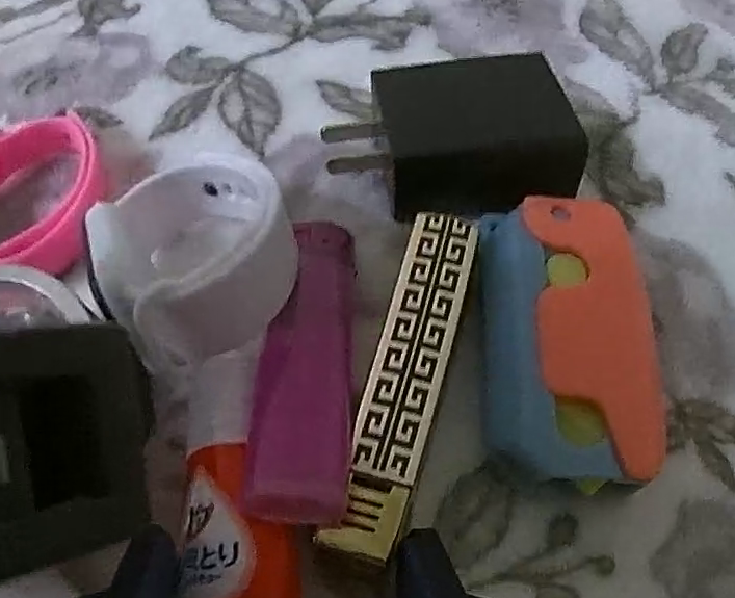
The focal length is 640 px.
(1) Hey, which is nearer the camera, the spot at column 365, row 486 or the spot at column 337, row 193? Reply in plain English.
Solution: Between the spot at column 365, row 486 and the spot at column 337, row 193, the one more in the foreground is the spot at column 365, row 486.
(2) which one is more distant the spot at column 263, row 241 or the spot at column 479, row 222
Reply in plain English.
Solution: Of the pair the spot at column 263, row 241 and the spot at column 479, row 222, the one farther out is the spot at column 479, row 222.
(3) What's the distance to the spot at column 112, row 561 from the camera position? Reply in plain English.
Solution: The range from the camera to the spot at column 112, row 561 is 4.9 inches.
(4) Give me the depth of the spot at column 411, row 187. Reply in plain English.
Solution: Judging by eye, the spot at column 411, row 187 is 6.3 inches from the camera.
(5) Depth estimate for the spot at column 562, row 54, please. Reply in plain English.
Solution: The estimated depth of the spot at column 562, row 54 from the camera is 8.4 inches.
(6) In the actual world, the spot at column 337, row 193 is how far from the spot at column 112, row 561? Reply in plain English.
Solution: Measured in 3D, the distance from the spot at column 337, row 193 to the spot at column 112, row 561 is 4.4 inches.
